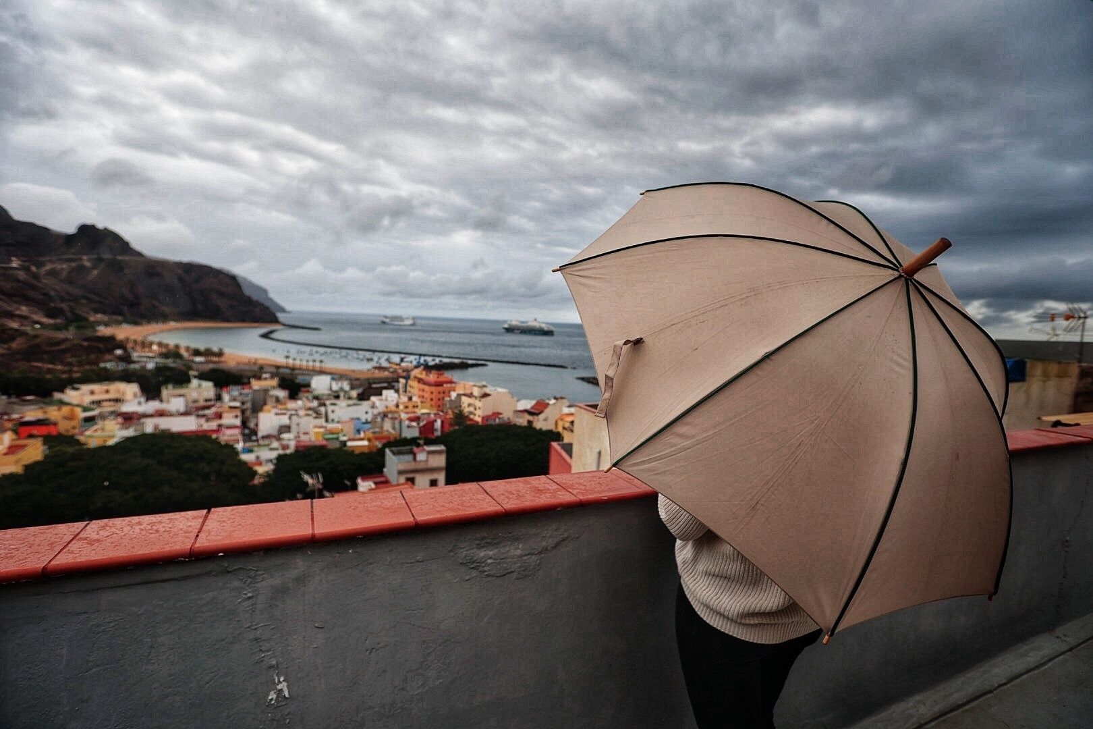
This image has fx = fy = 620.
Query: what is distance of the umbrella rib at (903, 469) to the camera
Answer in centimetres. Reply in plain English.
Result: Somewhere near 106.2 cm.
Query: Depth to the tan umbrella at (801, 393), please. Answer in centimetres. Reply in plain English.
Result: Somewhere near 105.9 cm.
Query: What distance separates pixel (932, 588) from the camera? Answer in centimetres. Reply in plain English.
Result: It's 107.1 cm away.
